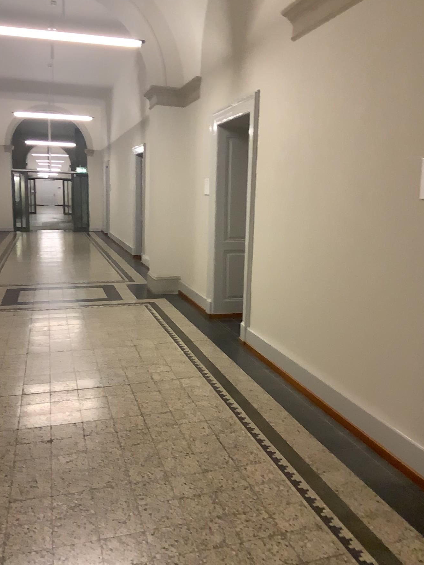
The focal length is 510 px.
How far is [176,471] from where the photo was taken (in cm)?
284

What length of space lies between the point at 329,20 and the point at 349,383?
257 centimetres

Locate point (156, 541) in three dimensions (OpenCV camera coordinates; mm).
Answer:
(-243, 1146, 2293)

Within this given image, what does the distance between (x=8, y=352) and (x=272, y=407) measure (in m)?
2.55

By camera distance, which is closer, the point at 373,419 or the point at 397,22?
the point at 397,22

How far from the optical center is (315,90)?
3.80 meters

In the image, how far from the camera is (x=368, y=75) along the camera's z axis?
316 cm

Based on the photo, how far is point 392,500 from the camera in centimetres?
262

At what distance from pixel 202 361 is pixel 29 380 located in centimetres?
150

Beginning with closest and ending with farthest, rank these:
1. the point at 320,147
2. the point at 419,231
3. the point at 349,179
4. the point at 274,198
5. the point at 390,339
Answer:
the point at 419,231 < the point at 390,339 < the point at 349,179 < the point at 320,147 < the point at 274,198

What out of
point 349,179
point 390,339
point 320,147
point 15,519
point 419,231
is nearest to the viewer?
point 15,519

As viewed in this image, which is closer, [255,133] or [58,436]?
[58,436]

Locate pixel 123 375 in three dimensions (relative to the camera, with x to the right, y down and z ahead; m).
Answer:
(-0.73, 0.77, 4.25)

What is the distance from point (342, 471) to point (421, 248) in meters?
1.31

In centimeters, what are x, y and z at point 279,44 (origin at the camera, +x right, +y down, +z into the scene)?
(60, -210, 442)

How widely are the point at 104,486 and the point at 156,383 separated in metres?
1.47

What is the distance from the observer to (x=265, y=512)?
8.18ft

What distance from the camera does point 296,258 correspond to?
4.20m

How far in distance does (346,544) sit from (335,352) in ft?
5.08

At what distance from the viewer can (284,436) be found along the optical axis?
129 inches

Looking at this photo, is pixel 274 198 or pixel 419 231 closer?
pixel 419 231

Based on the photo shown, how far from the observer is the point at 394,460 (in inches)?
116

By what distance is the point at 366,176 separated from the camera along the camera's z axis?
322 cm
